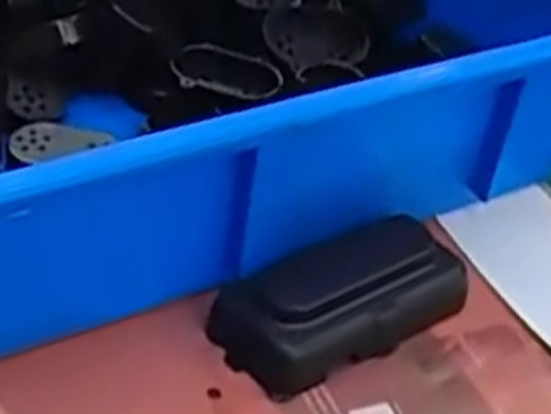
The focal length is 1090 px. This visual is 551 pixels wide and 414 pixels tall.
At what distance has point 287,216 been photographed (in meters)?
0.43

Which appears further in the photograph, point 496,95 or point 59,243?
point 496,95

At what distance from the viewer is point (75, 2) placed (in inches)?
21.24

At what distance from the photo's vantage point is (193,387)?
1.328 ft

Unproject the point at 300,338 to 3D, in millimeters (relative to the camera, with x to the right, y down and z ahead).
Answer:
(9, 49, 413)

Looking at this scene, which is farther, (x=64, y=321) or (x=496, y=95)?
(x=496, y=95)

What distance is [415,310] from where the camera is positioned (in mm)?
440

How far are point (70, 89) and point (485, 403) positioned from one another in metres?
0.24

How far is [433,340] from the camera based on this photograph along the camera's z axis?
446 millimetres

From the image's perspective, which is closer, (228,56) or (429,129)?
(429,129)

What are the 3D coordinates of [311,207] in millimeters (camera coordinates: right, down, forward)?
(14, 0, 433)

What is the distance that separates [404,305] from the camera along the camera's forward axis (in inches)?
17.11

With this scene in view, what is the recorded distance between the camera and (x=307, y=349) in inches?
16.29

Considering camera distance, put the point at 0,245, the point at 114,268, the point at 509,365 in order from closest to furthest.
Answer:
the point at 0,245
the point at 114,268
the point at 509,365

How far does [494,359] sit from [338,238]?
0.257 ft

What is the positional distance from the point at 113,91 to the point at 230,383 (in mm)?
179

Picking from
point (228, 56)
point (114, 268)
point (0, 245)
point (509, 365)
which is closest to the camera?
point (0, 245)

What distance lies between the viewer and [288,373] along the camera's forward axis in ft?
1.35

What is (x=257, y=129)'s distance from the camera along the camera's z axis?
38.6 cm

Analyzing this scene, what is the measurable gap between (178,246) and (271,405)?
68mm

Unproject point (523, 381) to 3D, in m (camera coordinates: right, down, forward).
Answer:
(0.095, 0.067, 0.429)

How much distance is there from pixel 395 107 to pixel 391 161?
28mm

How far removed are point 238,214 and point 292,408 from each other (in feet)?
0.24
